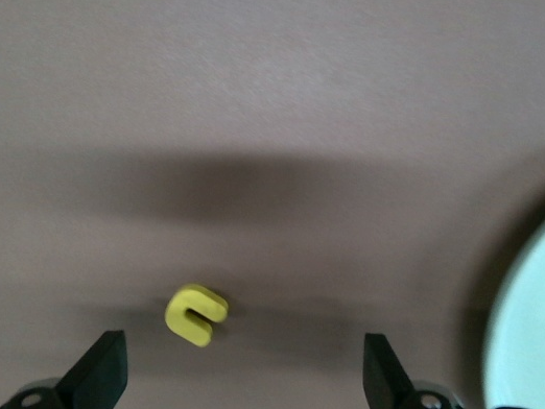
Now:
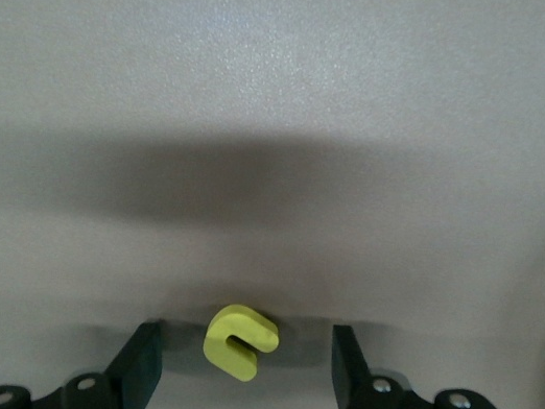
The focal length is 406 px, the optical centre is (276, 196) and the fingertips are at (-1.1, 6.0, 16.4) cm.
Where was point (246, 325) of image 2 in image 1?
[200, 299]
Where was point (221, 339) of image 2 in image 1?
[180, 311]
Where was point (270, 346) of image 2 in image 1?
[220, 317]
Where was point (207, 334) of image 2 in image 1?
[168, 307]
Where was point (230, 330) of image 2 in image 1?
[186, 304]
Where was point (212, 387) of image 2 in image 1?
[176, 352]
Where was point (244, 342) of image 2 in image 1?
[199, 314]
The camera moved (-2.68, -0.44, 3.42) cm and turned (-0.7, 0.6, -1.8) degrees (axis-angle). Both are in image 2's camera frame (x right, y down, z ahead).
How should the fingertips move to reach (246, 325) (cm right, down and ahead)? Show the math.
Match in image 1: (200, 299)
Lens distortion: small
Without the rotation = (200, 299) rotated by (0.7, -0.6, 1.8) degrees = (193, 291)
Parallax in x = 193 - 246 = -53 px
Pixels from centre = 193 - 276 = -83 px
Depth = (focal length × move right - pixels from centre × move ahead) / parallax = (406 × (-2.68) - (-83) × 3.42) / (-53) = (-1088.08 - (-283.86)) / (-53) = -804.22 / (-53) = 15.2 cm
Right of the camera = (x - centre x) × depth / focal length = (246 - 276) × 15.2 / 406 = -1.1 cm
Down from the camera = (y - centre y) × depth / focal length = (325 - 196) × 15.2 / 406 = 4.8 cm
From the fingertips = (right, down, depth) - fingertips = (-1.1, 4.8, 15.2) - (-1.1, 6.0, 16.4) = (0.0, -1.2, -1.2) cm
Between the fingers? maybe
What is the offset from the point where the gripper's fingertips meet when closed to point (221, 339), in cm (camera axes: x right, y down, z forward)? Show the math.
Match in image 1: (180, 311)
Lens distortion: small
Without the rotation = (180, 311) rotated by (0.7, -0.6, 1.8) degrees = (172, 303)
Parallax in x = 172 - 221 = -49 px
Pixels from centre = 172 - 276 = -104 px
Depth = (focal length × move right - pixels from centre × move ahead) / parallax = (406 × (-2.68) - (-104) × 3.42) / (-49) = (-1088.08 - (-355.68)) / (-49) = -732.4 / (-49) = 14.9 cm
Right of the camera = (x - centre x) × depth / focal length = (221 - 276) × 14.9 / 406 = -2.0 cm
Down from the camera = (y - centre y) × depth / focal length = (339 - 196) × 14.9 / 406 = 5.2 cm
From the fingertips = (right, down, depth) - fingertips = (-2.0, 5.2, 14.9) - (-1.1, 6.0, 16.4) = (-0.9, -0.8, -1.5) cm
Between the fingers? yes
